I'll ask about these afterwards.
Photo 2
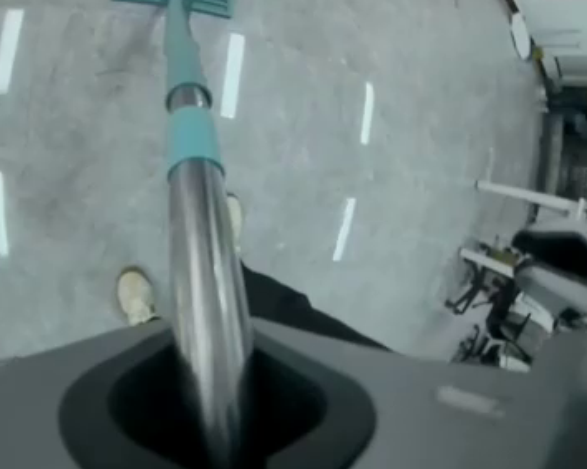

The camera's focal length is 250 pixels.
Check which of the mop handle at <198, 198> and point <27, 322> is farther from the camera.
point <27, 322>
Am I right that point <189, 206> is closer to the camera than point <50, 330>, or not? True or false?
true
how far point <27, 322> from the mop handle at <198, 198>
86.8 centimeters
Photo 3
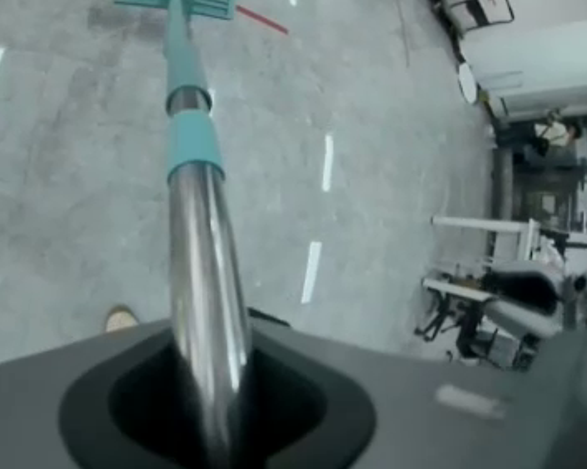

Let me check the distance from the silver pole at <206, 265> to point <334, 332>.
131.6 centimeters
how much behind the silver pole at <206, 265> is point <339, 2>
96.7 centimeters
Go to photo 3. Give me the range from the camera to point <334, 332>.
127.8 centimeters
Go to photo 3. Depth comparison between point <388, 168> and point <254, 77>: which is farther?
point <388, 168>
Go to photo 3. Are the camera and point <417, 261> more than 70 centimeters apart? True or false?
true
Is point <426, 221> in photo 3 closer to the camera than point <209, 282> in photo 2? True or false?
false
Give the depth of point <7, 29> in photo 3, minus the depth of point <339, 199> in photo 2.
-72.8 centimeters
